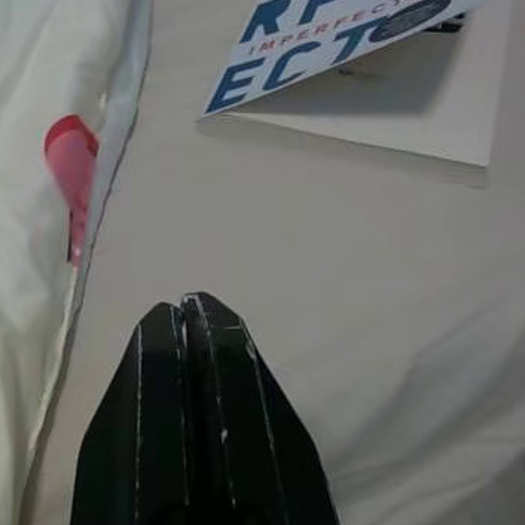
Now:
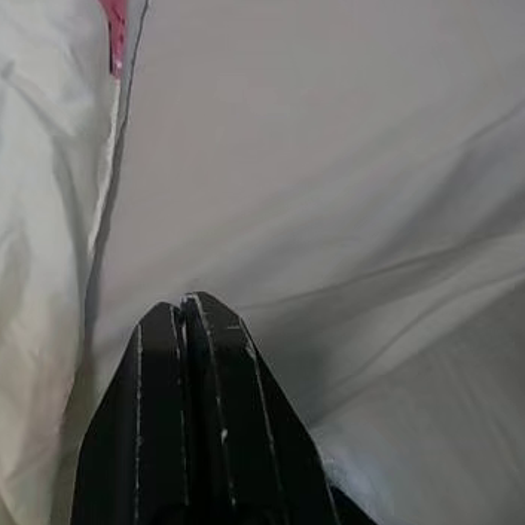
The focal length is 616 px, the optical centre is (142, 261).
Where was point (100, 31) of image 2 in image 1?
[60, 223]
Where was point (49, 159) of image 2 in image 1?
out of view
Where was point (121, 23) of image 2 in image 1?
[82, 211]
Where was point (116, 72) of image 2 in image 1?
[74, 259]
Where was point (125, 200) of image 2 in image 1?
[73, 391]
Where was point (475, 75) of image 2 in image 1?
[419, 287]
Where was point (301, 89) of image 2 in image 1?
[254, 288]
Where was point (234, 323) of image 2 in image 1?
on the gripper
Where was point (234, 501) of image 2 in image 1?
on the gripper
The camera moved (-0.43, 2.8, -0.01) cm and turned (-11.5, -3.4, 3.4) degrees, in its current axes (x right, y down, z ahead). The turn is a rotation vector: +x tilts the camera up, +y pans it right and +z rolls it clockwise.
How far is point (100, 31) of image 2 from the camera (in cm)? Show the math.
Same point in image 1: (60, 223)
Lens distortion: small
Without the rotation = (60, 223) rotated by (11.5, 3.4, -3.4) degrees = (89, 100)
Shift in y = 100 - 31 = 69 px
Pixels from centre = 100 - 261 = -161 px
Depth = (focal length × move down - pixels from centre × move ahead) / shift = (616 × 2.8 - (-161) × (-0.01)) / 69 = (1724.8 - 1.61) / 69 = 1723.19 / 69 = 25.0 cm
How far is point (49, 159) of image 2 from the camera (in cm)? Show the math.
Same point in image 1: out of view, so can't triangulate
Depth ≈ 21.7 cm
